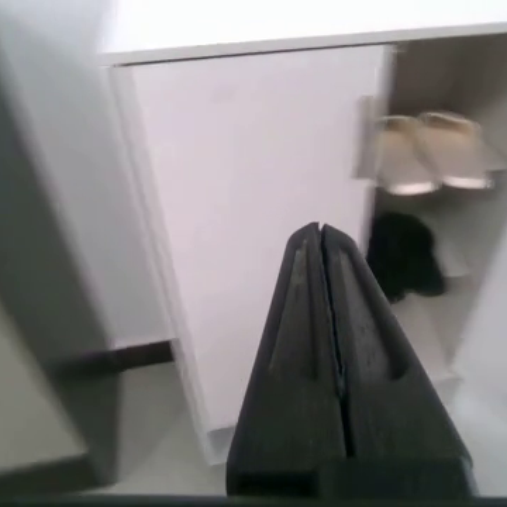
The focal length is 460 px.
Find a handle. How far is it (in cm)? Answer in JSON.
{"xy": [366, 149], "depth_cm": 56.4}
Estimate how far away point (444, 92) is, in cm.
85.9
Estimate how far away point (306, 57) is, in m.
0.475
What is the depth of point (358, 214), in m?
0.628
